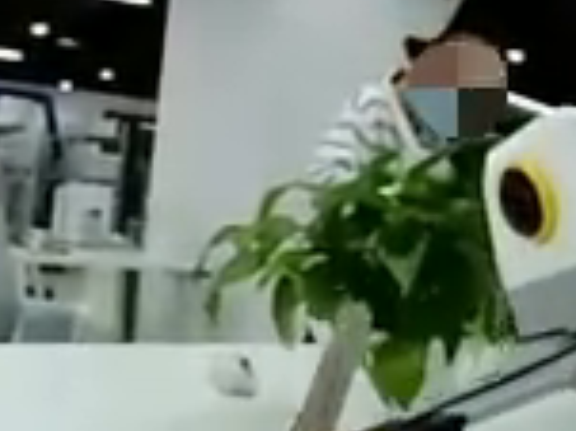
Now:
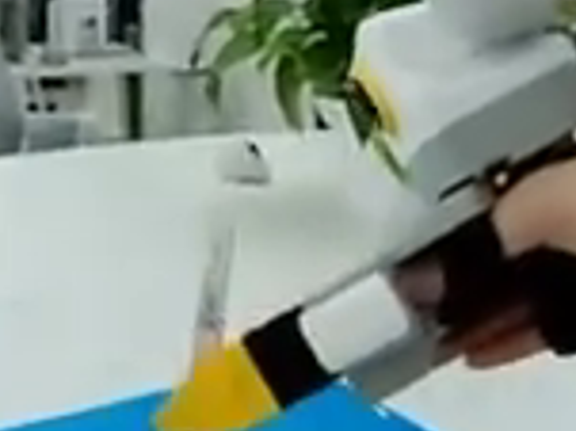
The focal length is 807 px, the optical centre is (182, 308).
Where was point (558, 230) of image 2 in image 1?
moved
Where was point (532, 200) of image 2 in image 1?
moved
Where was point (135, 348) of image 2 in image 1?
out of view
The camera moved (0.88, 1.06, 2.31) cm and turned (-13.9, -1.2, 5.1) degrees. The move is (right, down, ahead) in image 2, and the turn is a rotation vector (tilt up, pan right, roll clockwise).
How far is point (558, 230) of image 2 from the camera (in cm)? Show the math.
Same point in image 1: it moved, so can't triangulate
Depth: about 21.5 cm
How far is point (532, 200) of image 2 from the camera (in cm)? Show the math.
Same point in image 1: it moved, so can't triangulate
Depth: about 21.7 cm
